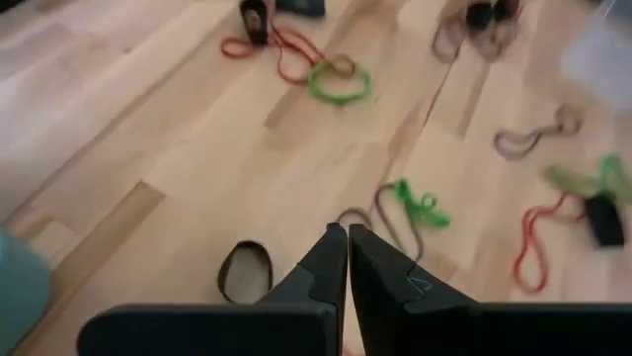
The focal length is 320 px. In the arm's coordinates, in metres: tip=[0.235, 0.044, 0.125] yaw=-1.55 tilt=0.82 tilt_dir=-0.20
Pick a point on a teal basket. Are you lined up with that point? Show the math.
Teal basket: at (25, 273)
Going straight down, the gripper lands at: (290, 288)
Offset right in the image ~ -0.151 m
Offset up in the image ~ -0.002 m
Image right, in the arm's axes = (cos(yaw), sin(yaw)) = (cos(-1.55), sin(-1.55)) = (0.021, -1.000)
Image up, in the arm's axes = (-sin(yaw), cos(yaw)) = (1.000, 0.021)
Move = offset right * image right + offset up * image up = -0.151 * (0.021, -1.000) + (-0.002) * (1.000, 0.021) = (-0.005, 0.151) m
Target = tip + move = (0.235, 0.044) + (-0.005, 0.151) = (0.230, 0.195) m
Length of the move = sqrt((-0.005)**2 + 0.151**2) = 0.151 m
Lined up (within 0.02 m)? 0.151 >= 0.02, so no
